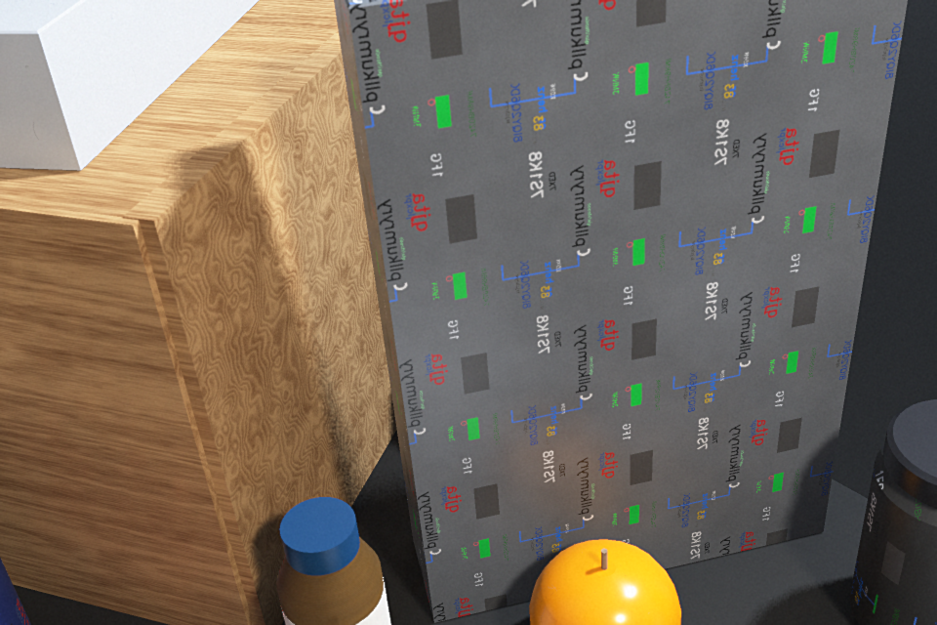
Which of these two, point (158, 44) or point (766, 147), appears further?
point (158, 44)

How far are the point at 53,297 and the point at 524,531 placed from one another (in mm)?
222

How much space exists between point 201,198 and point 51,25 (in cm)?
7.9

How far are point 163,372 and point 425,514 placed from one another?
12.7 cm

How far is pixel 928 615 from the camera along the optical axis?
445 millimetres

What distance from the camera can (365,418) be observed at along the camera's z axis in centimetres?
57.4

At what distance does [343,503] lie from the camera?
1.436 ft

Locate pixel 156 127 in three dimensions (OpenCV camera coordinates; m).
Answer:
(-0.126, -0.075, 0.440)

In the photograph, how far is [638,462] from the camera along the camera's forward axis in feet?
1.564

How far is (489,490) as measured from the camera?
466 mm

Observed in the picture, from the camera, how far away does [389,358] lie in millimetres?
460

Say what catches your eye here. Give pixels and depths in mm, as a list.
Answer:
- bottle (329, 568): 423 mm

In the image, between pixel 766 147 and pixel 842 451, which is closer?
pixel 766 147

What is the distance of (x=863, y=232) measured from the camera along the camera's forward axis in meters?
0.434

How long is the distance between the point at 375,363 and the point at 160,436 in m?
0.161

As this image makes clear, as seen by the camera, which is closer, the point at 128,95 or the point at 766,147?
the point at 766,147

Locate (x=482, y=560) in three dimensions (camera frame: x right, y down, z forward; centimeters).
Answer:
(0.6, 11.1, 48.8)

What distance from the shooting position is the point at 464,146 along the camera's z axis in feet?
1.226
